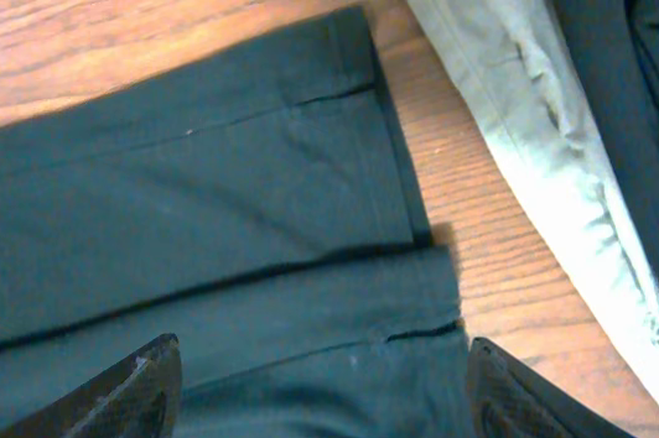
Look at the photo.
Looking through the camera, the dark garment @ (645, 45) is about 0.179m away.
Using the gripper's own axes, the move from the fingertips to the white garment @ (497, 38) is 0.086m to the right, 0.071m up and 0.149m forward.
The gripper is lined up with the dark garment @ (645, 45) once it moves 0.144m to the right and 0.069m up.
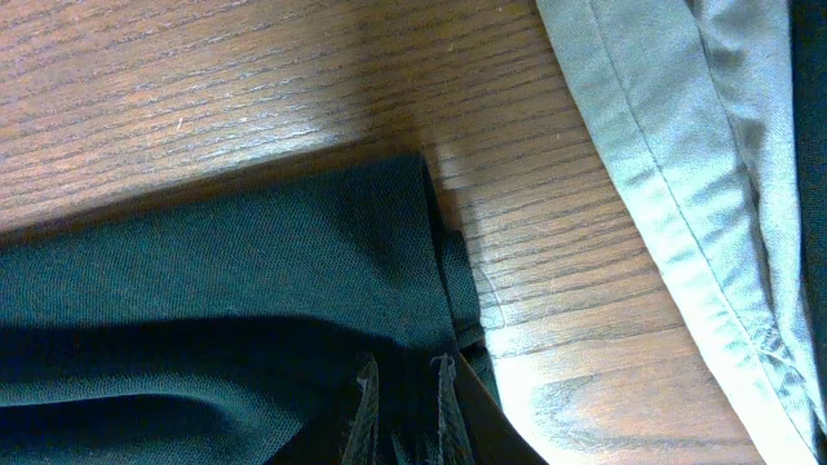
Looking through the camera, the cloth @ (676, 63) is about 0.110m away.
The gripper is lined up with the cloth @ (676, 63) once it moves 0.071m to the right and 0.066m up.
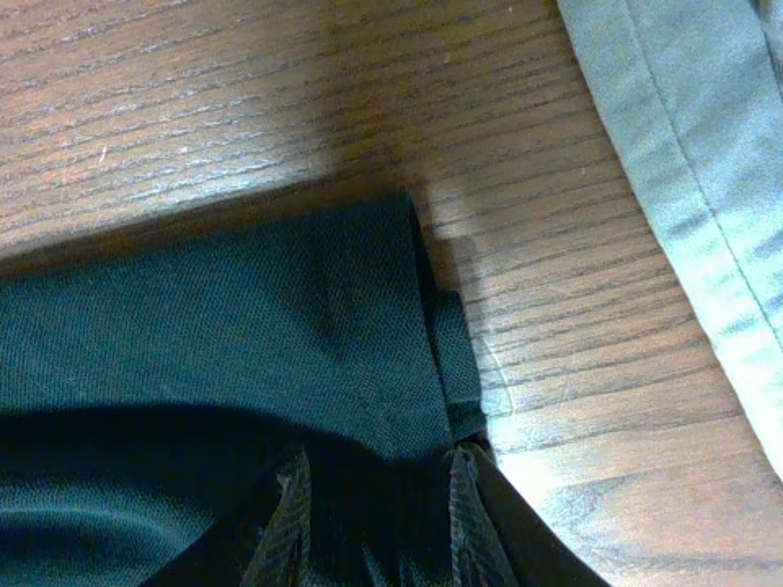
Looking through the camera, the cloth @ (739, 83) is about 0.109m away.
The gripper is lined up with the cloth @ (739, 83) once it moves 0.074m to the right and 0.065m up.
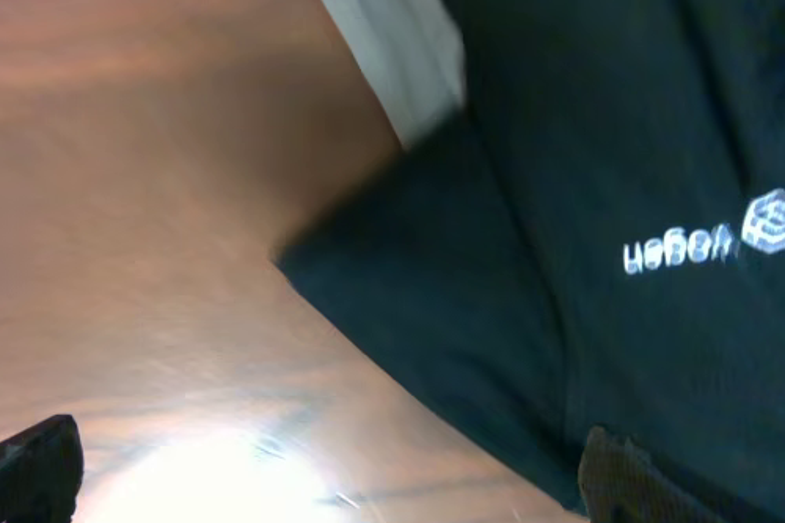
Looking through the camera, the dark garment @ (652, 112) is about 0.243m away.
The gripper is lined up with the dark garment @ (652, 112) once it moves 0.153m to the right and 0.041m up.
